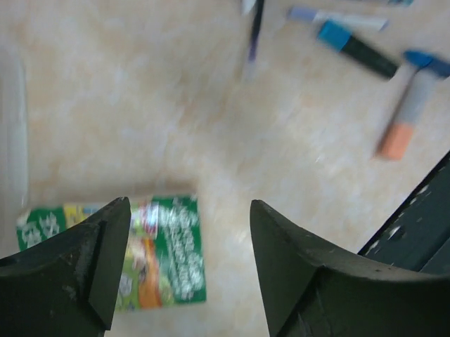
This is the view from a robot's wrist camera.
Input: Suppose a light puff of air blows the green book slightly toward the camera's right. Do the green book and the blue cap seen at (335,34) end up closer together or further apart?
Output: closer together
Input: If the photo were rotated 180 degrees, which side of the green book would the blue cap seen at (335,34) be on, right or left?
Output: left
